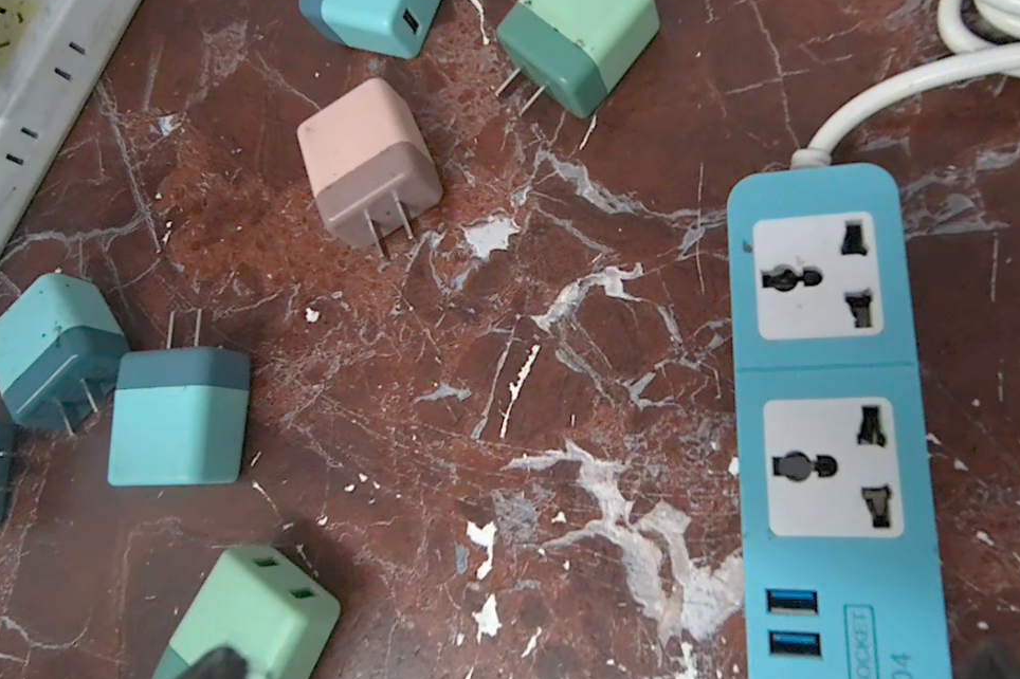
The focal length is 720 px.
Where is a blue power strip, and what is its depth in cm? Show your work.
Location: (845, 610)
Endpoints: (742, 513), (930, 495)
Apparent size = sqrt((930 - 742)**2 + (513 - 495)**2) = 189 px
Real size ~ 4.9 cm
Distance from the camera = focal length * real size / apparent size = 720 * 4.9 / 189 = 18.7 cm
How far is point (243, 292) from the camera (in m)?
0.294
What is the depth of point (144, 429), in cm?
25.5
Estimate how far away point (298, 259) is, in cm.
29.1
